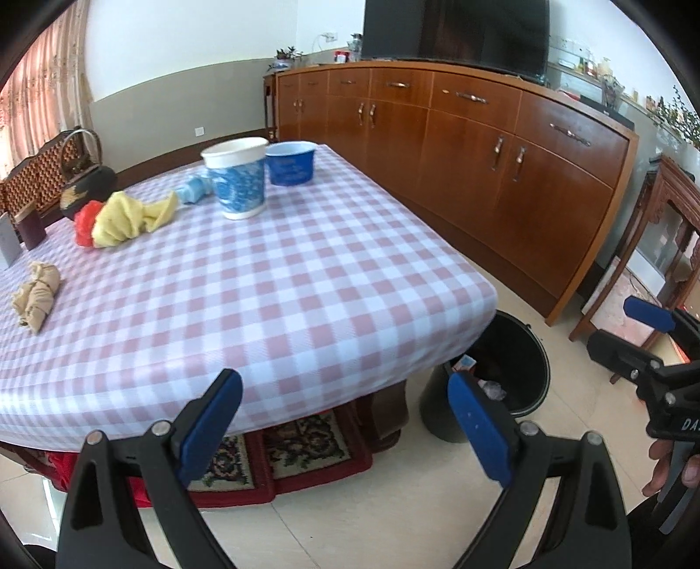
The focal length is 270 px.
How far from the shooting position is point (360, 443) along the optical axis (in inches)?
17.21

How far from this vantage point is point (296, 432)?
45.0 cm

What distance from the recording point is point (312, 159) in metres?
0.351

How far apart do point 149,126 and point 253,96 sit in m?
1.049

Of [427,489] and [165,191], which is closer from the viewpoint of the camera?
[165,191]

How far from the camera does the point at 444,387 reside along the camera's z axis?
43.3 cm

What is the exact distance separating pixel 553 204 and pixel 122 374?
1034 millimetres

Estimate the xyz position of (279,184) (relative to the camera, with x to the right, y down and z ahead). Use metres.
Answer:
(-0.090, -0.165, 0.354)

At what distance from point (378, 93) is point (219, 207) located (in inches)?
44.89

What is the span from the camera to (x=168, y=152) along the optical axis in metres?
1.859

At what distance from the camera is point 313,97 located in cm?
137.6

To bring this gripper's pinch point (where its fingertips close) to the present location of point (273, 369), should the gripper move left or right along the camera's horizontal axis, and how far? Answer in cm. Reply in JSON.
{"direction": "left", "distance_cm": 4.4}

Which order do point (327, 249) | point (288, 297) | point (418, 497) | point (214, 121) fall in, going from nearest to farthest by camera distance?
point (288, 297) → point (327, 249) → point (418, 497) → point (214, 121)

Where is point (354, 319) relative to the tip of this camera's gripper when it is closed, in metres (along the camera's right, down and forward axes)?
(0.008, -0.021, 0.052)

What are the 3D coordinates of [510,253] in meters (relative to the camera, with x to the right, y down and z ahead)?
(0.630, -0.168, 0.848)

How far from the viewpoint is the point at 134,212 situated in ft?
0.820

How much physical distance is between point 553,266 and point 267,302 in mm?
947

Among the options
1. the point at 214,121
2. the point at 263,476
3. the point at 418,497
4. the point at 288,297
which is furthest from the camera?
the point at 214,121

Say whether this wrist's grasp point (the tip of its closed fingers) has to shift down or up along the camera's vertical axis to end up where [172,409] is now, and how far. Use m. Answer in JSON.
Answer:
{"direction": "down", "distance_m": 0.042}

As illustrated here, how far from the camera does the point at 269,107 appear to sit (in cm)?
200.7

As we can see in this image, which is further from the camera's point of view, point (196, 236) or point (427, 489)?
point (427, 489)

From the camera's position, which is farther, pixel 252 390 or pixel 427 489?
pixel 427 489

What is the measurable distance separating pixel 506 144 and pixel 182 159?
2608 mm

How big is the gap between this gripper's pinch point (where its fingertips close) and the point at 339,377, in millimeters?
55

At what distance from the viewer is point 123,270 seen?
222 millimetres

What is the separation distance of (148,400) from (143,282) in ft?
0.408

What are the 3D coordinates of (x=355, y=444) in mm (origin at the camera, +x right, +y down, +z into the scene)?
(23, 266, 436)
